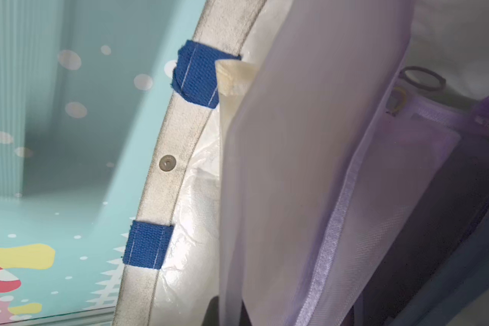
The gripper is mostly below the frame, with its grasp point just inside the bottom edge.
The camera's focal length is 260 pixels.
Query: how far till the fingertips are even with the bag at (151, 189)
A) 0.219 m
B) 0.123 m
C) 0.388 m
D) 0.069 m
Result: B
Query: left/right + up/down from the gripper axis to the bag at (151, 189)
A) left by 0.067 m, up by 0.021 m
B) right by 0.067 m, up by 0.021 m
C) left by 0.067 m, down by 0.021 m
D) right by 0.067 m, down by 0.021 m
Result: C
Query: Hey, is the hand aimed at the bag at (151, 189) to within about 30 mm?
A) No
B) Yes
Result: A
